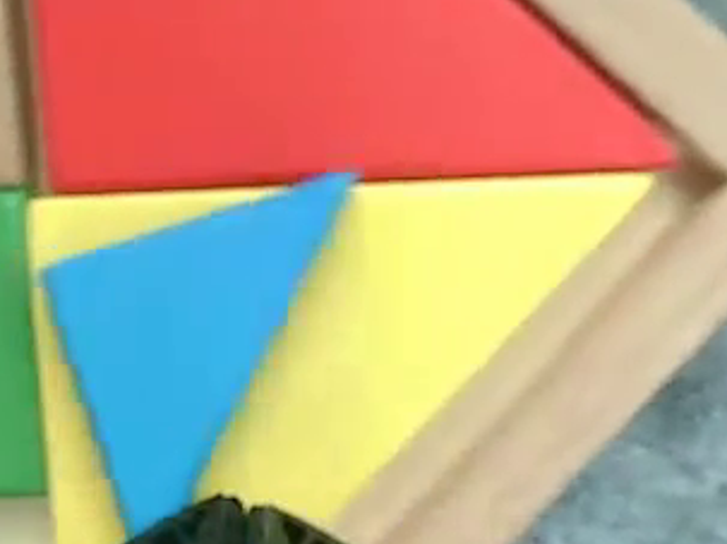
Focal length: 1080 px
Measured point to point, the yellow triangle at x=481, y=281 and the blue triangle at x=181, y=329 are 3.3 centimetres apart.
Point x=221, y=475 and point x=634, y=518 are 4.8 centimetres apart.
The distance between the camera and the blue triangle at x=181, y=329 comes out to 11.6 centimetres.
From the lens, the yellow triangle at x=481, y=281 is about 11.6 centimetres away.
